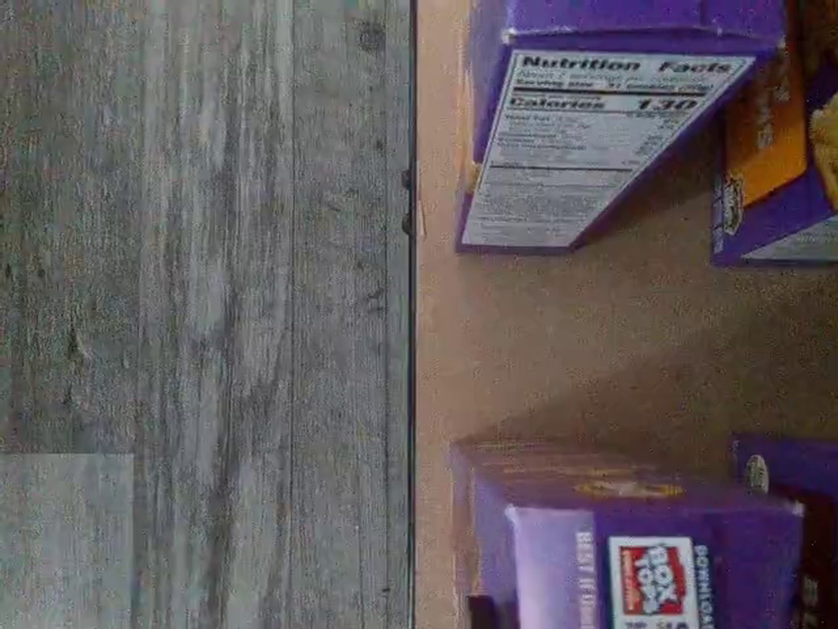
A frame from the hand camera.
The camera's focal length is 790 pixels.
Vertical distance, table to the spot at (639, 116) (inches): 6.5
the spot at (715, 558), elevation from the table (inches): 8.1
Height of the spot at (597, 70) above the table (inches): 7.4
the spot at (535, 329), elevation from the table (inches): 0.0
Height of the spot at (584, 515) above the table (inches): 8.0
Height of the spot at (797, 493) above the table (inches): 2.3
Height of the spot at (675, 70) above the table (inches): 7.5
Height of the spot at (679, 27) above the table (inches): 7.9
